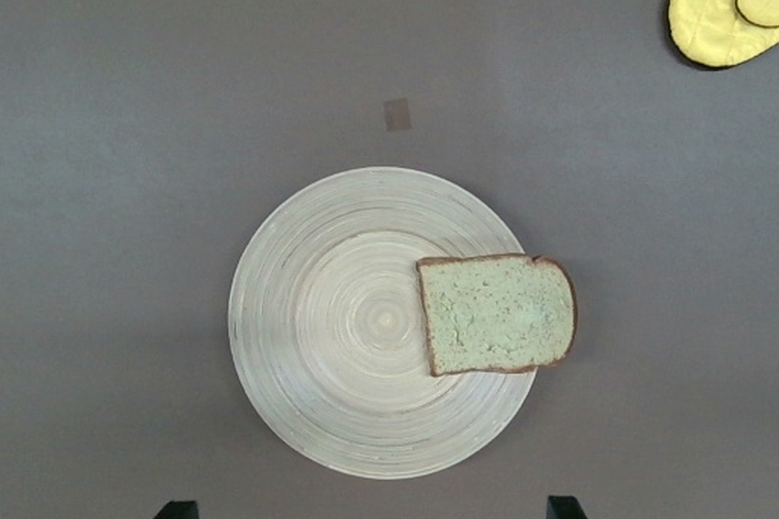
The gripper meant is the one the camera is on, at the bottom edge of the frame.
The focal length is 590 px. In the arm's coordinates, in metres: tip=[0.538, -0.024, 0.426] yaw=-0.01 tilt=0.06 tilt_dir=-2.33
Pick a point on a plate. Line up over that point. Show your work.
Plate: pixel (325, 320)
Spot straight below the gripper: (420, 296)
Gap right in the image ≈ -0.096 m
Gap up in the image ≈ -0.026 m
Image right, in the arm's axes = (cos(yaw), sin(yaw)) = (cos(-0.01), sin(-0.01)) = (1.000, -0.010)
Image up, in the arm's axes = (-sin(yaw), cos(yaw)) = (0.010, 1.000)
Move = gap right × image right + gap up × image up = -0.096 × (1.000, -0.010) + (-0.026) × (0.010, 1.000) = (-0.096, -0.025) m
Target = tip + move = (0.538, -0.024) + (-0.096, -0.025) = (0.442, -0.049) m
Distance to move = √((-0.096)² + (-0.025)²) = 0.099 m
Lined up to begin with (within 0.02 m)? 0.099 ≥ 0.02, so no
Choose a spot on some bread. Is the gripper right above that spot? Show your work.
Bread: pixel (501, 312)
Spot straight below the gripper: (420, 296)
Gap right in the image ≈ 0.075 m
Gap up in the image ≈ -0.013 m
Image right, in the arm's axes = (cos(yaw), sin(yaw)) = (cos(-0.01), sin(-0.01)) = (1.000, -0.010)
Image up, in the arm's axes = (-sin(yaw), cos(yaw)) = (0.010, 1.000)
Move = gap right × image right + gap up × image up = 0.075 × (1.000, -0.010) + (-0.013) × (0.010, 1.000) = (0.075, -0.014) m
Target = tip + move = (0.538, -0.024) + (0.075, -0.014) = (0.613, -0.038) m
Distance to move = √(0.075² + (-0.014)²) = 0.076 m
Lined up (within 0.02 m)? 0.076 ≥ 0.02, so no
